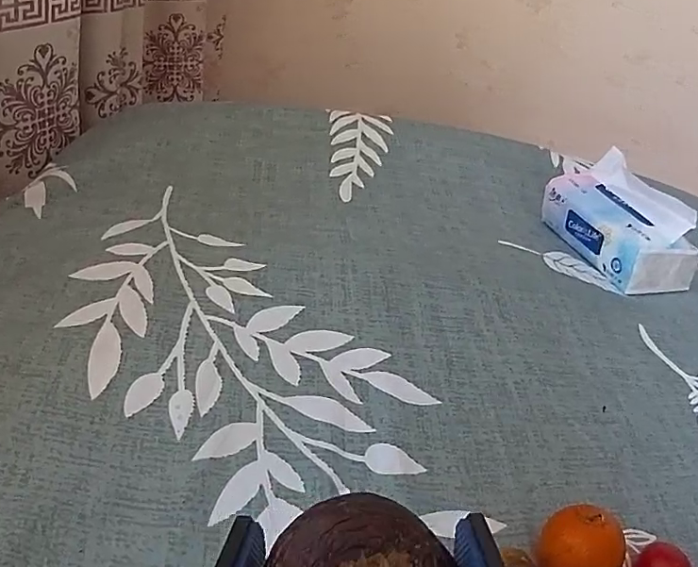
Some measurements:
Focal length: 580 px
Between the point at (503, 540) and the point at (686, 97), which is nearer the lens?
the point at (503, 540)

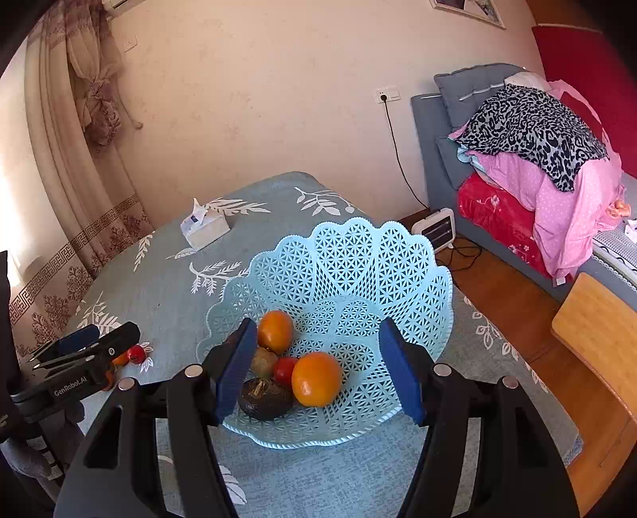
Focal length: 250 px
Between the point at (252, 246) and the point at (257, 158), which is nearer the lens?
the point at (252, 246)

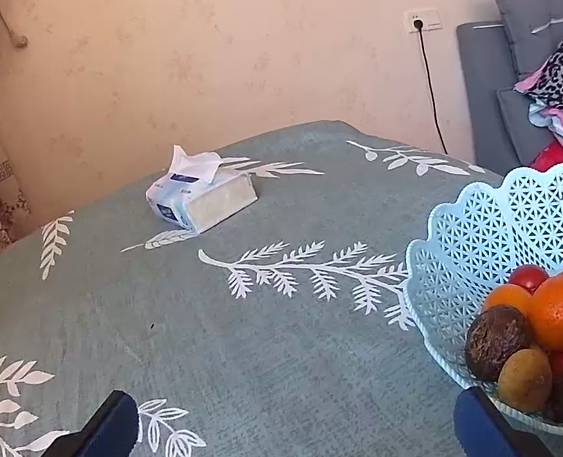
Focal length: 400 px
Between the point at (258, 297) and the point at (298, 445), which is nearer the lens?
the point at (298, 445)

